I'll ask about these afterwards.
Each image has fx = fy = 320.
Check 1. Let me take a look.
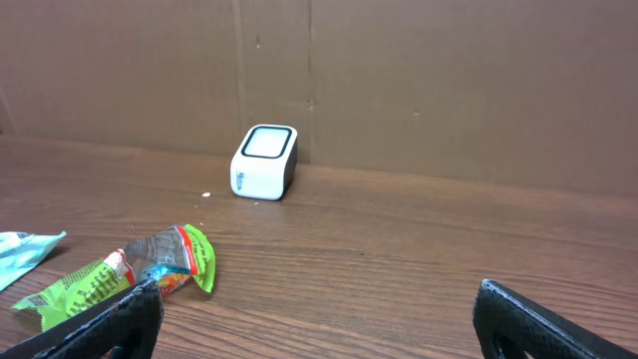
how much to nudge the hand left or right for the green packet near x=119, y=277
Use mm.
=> 177 mm left
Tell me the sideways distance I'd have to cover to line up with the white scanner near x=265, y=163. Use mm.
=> 82 mm left
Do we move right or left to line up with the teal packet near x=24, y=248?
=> left
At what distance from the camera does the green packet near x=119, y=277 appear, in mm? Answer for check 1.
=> 286 mm
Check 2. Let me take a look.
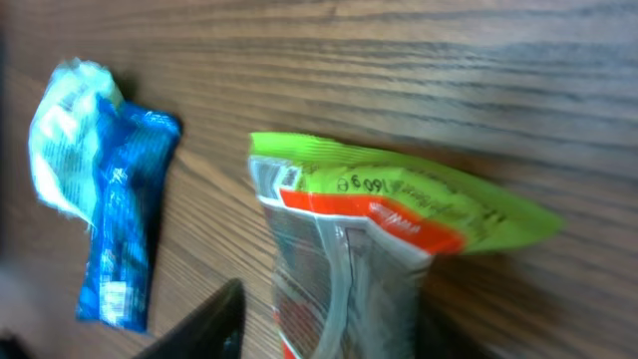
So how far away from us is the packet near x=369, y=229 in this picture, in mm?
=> 121 mm
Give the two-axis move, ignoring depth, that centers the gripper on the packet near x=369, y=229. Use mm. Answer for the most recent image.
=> 20 mm right, 3 mm up
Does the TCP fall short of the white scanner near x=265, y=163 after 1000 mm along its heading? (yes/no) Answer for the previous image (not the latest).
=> no
